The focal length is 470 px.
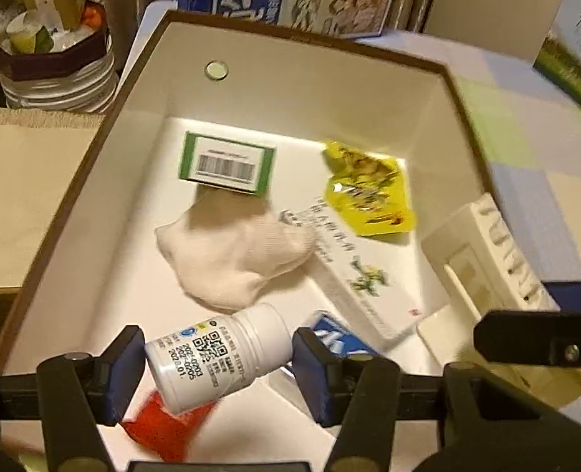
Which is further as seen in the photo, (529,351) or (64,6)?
(64,6)

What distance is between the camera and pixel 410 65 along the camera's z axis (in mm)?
366

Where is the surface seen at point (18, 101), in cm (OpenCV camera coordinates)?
(-61.8, -31.2, 90.5)

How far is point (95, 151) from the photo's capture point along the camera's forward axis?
0.235 metres

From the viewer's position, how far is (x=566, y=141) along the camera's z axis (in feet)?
1.832

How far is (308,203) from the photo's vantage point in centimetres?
38.9

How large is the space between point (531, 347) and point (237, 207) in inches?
8.31

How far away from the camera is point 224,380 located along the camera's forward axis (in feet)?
0.459

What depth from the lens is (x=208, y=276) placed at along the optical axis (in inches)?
11.89

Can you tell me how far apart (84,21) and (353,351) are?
0.986 metres

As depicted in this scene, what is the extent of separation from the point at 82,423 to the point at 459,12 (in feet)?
4.778

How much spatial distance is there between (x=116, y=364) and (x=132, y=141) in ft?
0.782

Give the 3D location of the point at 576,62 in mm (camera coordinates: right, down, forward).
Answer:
(472, -267, 606)

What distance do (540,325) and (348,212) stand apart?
265 millimetres

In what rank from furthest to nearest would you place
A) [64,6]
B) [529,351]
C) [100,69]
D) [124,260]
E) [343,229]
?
1. [100,69]
2. [64,6]
3. [343,229]
4. [124,260]
5. [529,351]

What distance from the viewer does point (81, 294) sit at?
25.1 centimetres

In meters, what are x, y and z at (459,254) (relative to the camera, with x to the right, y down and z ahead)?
(0.063, 0.007, 0.166)

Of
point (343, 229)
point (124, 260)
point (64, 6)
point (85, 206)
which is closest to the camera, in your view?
point (85, 206)

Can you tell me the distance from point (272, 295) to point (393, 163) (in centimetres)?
19.0

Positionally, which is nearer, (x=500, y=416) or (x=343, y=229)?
(x=500, y=416)

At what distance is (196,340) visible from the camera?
141 mm

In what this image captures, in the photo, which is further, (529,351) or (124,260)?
(124,260)

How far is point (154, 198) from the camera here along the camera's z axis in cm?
36.0
